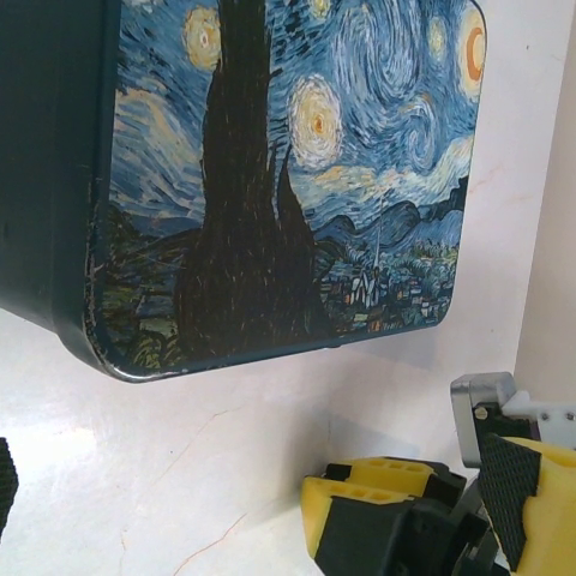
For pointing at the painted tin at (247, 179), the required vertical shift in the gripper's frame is up.
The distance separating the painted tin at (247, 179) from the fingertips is 2.4 inches.
